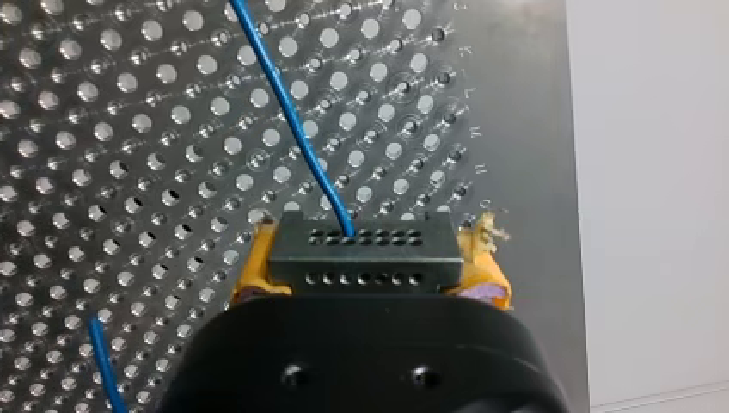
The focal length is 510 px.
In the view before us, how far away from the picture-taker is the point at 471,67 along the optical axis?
0.254 meters

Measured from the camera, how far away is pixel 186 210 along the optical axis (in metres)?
0.276

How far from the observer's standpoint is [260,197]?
275 mm

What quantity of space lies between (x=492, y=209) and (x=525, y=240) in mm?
28

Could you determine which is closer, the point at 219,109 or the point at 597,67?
the point at 219,109

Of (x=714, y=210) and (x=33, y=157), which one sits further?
(x=714, y=210)

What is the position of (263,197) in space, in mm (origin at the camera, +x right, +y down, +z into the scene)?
(-53, -9, 276)

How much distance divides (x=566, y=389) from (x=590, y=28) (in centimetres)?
23.1

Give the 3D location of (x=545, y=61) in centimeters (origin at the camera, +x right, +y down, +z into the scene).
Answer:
(9.0, -7.5, 25.4)

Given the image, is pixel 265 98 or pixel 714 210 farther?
pixel 714 210

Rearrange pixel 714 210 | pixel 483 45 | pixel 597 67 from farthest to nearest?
pixel 714 210 → pixel 597 67 → pixel 483 45

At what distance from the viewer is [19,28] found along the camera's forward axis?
9.48 inches

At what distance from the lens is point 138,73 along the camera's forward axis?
250 mm

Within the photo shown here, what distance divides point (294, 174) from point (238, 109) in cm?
4.3

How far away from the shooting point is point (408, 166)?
0.890ft

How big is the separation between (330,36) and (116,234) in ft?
0.512

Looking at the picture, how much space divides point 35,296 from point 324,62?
21.0 cm

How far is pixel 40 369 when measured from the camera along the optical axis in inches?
12.23

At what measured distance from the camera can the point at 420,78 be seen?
0.255 metres

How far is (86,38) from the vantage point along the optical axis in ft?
0.799

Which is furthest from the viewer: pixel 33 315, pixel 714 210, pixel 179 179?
pixel 714 210

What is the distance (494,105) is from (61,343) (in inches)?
11.08

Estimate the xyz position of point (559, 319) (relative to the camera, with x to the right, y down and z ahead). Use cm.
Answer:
(11.8, 6.3, 30.9)
